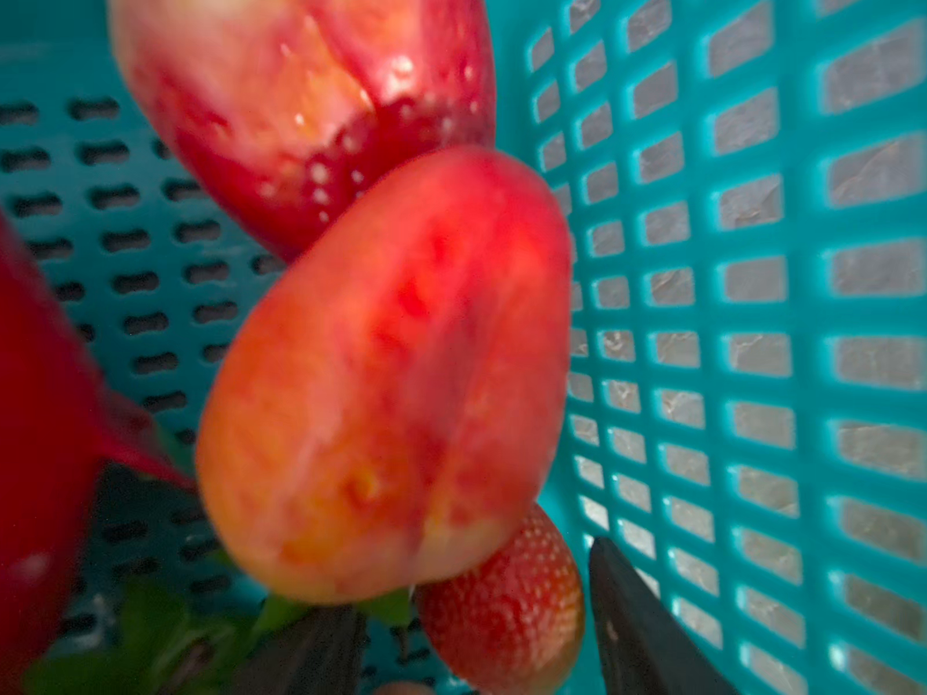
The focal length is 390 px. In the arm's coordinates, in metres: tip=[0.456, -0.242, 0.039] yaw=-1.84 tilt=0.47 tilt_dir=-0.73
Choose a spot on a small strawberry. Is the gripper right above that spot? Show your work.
Small strawberry: at (503, 607)
Going straight down, the gripper lands at: (466, 568)
Error right in the picture ≈ 0.003 m
Error up in the picture ≈ 0.005 m (as if seen from straight overhead; perspective puts the point's pixel below the landing spot)
Picture right, in the arm's axes = (cos(yaw), sin(yaw)) = (cos(-1.84), sin(-1.84)) = (-0.266, -0.964)
Picture up, in the arm's axes = (-sin(yaw), cos(yaw)) = (0.964, -0.266)
Move = error right × picture right + error up × picture up = 0.003 × (-0.266, -0.964) + 0.005 × (0.964, -0.266) = (0.004, -0.004) m
Goal = tip + move = (0.456, -0.242) + (0.004, -0.004) = (0.460, -0.246) m
Length of the move = √(0.004² + (-0.004)²) = 0.006 m
Lined up (within 0.02 m)? 0.006 < 0.02, so yes
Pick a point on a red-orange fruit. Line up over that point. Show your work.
Red-orange fruit: at (388, 372)
Going straight down, the gripper lands at: (466, 568)
Error right in the picture ≈ -0.019 m
Error up in the picture ≈ 0.050 m
Picture right, in the arm's axes = (cos(yaw), sin(yaw)) = (cos(-1.84), sin(-1.84)) = (-0.266, -0.964)
Picture up, in the arm's axes = (-sin(yaw), cos(yaw)) = (0.964, -0.266)
Move = error right × picture right + error up × picture up = -0.019 × (-0.266, -0.964) + 0.050 × (0.964, -0.266) = (0.053, 0.005) m
Goal = tip + move = (0.456, -0.242) + (0.053, 0.005) = (0.509, -0.237) m
Length of the move = √(0.053² + 0.005²) = 0.053 m
Lined up before the move (within 0.02 m)? 0.053 ≥ 0.02, so no
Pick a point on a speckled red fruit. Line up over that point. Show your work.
Speckled red fruit: at (299, 109)
Going straight down, the gripper lands at: (466, 568)
Error right in the picture ≈ -0.031 m
Error up in the picture ≈ 0.084 m
Picture right, in the arm's axes = (cos(yaw), sin(yaw)) = (cos(-1.84), sin(-1.84)) = (-0.266, -0.964)
Picture up, in the arm's axes = (-sin(yaw), cos(yaw)) = (0.964, -0.266)
Move = error right × picture right + error up × picture up = -0.031 × (-0.266, -0.964) + 0.084 × (0.964, -0.266) = (0.089, 0.008) m
Goal = tip + move = (0.456, -0.242) + (0.089, 0.008) = (0.545, -0.234) m
Length of the move = √(0.089² + 0.008²) = 0.089 m
Lined up before the move (within 0.02 m)? 0.089 ≥ 0.02, so no
